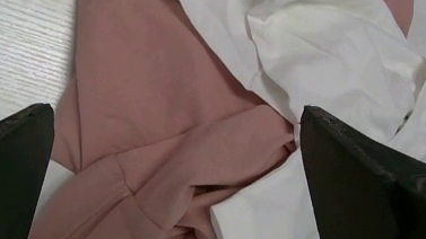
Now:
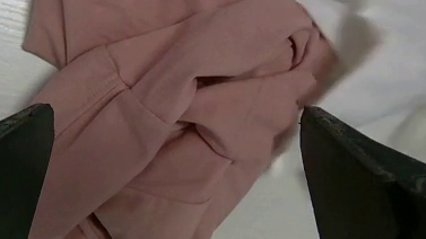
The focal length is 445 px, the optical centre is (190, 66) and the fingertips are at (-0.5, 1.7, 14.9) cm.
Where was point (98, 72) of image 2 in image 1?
[107, 178]
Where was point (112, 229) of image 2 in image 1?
out of view
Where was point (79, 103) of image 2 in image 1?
[88, 207]
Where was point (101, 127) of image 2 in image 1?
[105, 231]
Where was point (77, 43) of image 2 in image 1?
[91, 152]
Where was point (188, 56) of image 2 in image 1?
[185, 165]
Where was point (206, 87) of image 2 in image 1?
[202, 195]
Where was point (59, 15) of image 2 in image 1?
[76, 127]
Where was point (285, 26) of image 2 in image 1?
[277, 135]
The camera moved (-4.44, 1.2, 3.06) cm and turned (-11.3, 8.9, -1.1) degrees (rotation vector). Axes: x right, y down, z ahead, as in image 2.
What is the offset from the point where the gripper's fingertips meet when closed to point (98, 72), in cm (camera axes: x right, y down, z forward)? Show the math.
Match in image 1: (107, 178)
Lens distortion: small
Corrected for the turn = (107, 178) rotated by (11.3, -8.9, 1.1) degrees = (35, 88)
Shift in x = 35 - 98 = -63 px
Pixels from centre = 35 - 190 = -155 px
Depth = (focal length × move right - pixels from centre × move ahead) / shift = (445 × (-4.44) - (-155) × 3.06) / (-63) = (-1975.8 - (-474.3)) / (-63) = -1501.5 / (-63) = 23.8 cm
Right of the camera = (x - centre x) × depth / focal length = (98 - 190) × 23.8 / 445 = -4.9 cm
Down from the camera = (y - centre y) × depth / focal length = (72 - 66) × 23.8 / 445 = 0.3 cm
From the fingertips = (right, down, depth) - fingertips = (-4.9, 0.3, 23.8) - (-0.5, 1.7, 14.9) = (-4.4, -1.4, 8.9) cm
Would the fingertips close on that exact spot? no
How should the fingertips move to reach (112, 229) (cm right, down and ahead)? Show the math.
Match in image 1: out of view, so can't triangulate
Estimated depth ≈ 23.0 cm
Right of the camera = (x - centre x) × depth / focal length = (112 - 190) × 23.0 / 445 = -4.0 cm
Down from the camera = (y - centre y) × depth / focal length = (229 - 66) × 23.0 / 445 = 8.4 cm
From the fingertips = (right, down, depth) - fingertips = (-4.0, 8.4, 23.0) - (-0.5, 1.7, 14.9) = (-3.5, 6.7, 8.1) cm
Would the fingertips close on that exact spot? no
